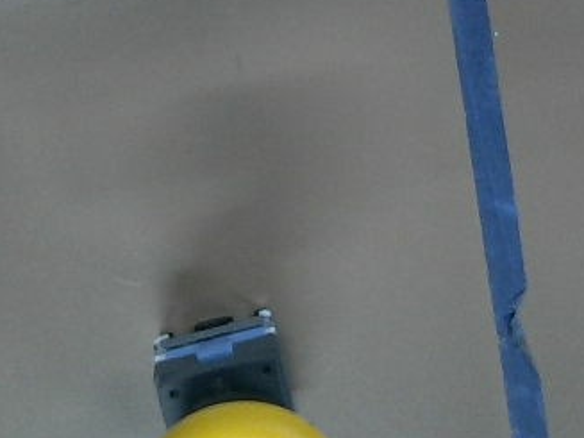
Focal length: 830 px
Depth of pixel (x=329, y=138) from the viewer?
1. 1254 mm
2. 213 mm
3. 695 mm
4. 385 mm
2. 213 mm
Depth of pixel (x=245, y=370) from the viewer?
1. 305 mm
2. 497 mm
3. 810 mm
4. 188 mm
4. 188 mm
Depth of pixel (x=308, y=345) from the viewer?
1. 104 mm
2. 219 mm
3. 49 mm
2. 219 mm
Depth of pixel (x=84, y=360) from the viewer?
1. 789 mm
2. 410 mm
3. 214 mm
3. 214 mm
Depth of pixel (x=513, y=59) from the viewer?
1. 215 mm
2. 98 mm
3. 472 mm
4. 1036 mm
1. 215 mm
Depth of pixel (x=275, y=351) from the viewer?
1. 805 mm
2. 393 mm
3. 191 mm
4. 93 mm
3. 191 mm
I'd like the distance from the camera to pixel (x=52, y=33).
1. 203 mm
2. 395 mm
1. 203 mm
